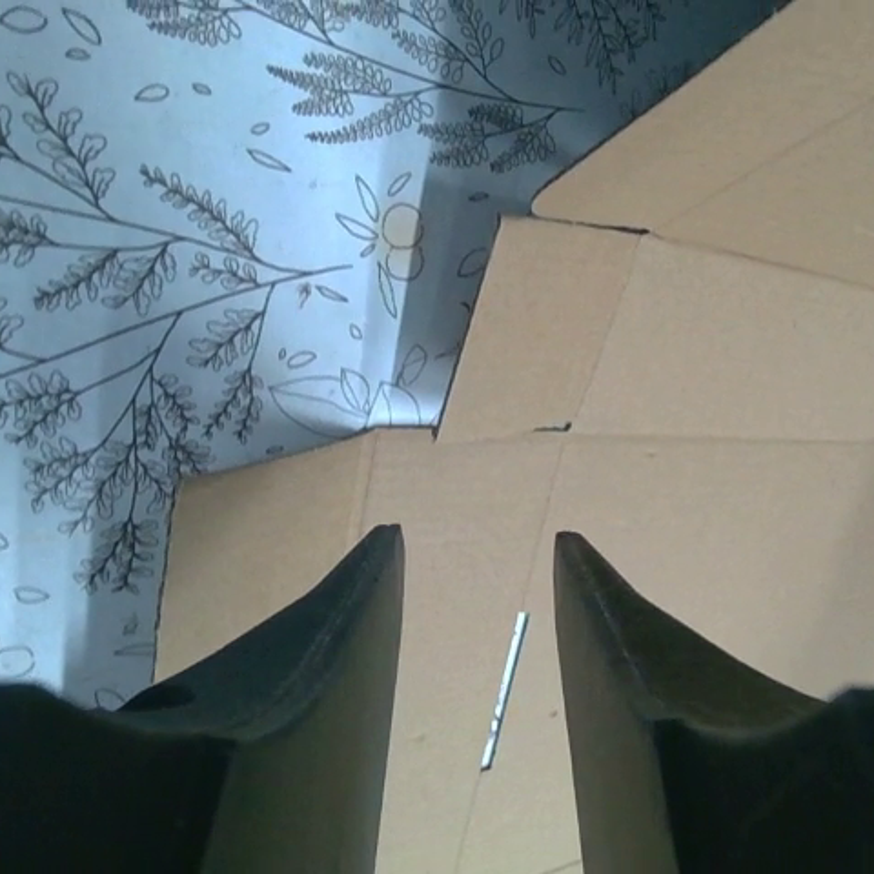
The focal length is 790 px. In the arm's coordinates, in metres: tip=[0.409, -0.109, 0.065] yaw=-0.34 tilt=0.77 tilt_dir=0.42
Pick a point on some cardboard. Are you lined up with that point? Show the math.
Cardboard: at (825, 299)
Going straight down, the gripper lands at: (357, 454)
Offset right in the picture ≈ 0.165 m
Offset up in the picture ≈ 0.023 m
Picture right, in the arm's axes = (cos(yaw), sin(yaw)) = (cos(-0.34), sin(-0.34)) = (0.943, -0.333)
Picture up, in the arm's axes = (-sin(yaw), cos(yaw)) = (0.333, 0.943)
Move = offset right × picture right + offset up × picture up = 0.165 × (0.943, -0.333) + 0.023 × (0.333, 0.943) = (0.163, -0.033) m
Goal = tip + move = (0.409, -0.109) + (0.163, -0.033) = (0.572, -0.142) m
Length of the move = √(0.163² + (-0.033)²) = 0.166 m
Lined up (within 0.02 m)? 0.166 ≥ 0.02, so no
